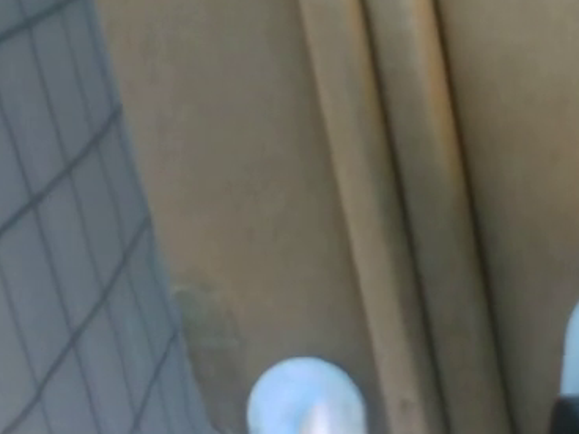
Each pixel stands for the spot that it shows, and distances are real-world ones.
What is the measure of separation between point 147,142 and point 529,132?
0.05m

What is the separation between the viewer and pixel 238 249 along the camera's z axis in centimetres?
12.7

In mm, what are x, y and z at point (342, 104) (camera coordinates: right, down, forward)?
(6, -14, 119)

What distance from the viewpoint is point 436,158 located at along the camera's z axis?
0.388 ft

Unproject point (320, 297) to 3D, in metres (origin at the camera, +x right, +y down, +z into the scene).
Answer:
(0.004, 0.011, 0.126)

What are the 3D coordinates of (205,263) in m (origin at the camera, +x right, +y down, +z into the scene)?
(-0.011, 0.006, 0.128)

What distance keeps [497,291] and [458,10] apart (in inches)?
1.38

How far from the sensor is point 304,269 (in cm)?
12.5

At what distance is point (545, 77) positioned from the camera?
0.11 m

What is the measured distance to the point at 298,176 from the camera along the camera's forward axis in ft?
0.40

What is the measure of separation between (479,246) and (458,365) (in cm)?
1.6

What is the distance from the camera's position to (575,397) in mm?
116

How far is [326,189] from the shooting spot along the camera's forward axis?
0.12 meters

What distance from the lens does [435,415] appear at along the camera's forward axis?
0.12 meters

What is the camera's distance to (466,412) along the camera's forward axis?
124 mm

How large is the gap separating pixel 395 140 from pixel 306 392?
35mm

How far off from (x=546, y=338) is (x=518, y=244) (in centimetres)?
1.3
